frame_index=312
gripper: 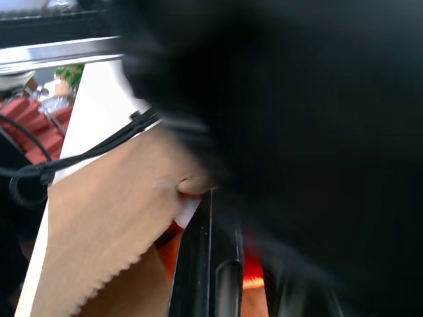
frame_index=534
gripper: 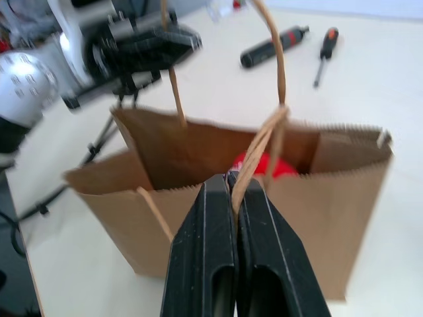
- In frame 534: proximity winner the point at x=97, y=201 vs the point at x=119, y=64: The point at x=97, y=201.
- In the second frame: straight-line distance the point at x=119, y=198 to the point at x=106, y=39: 118 mm.
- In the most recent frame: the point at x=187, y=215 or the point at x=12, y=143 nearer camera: The point at x=187, y=215.
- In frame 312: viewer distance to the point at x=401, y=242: 73 mm.
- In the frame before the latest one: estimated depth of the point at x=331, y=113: 85 mm.
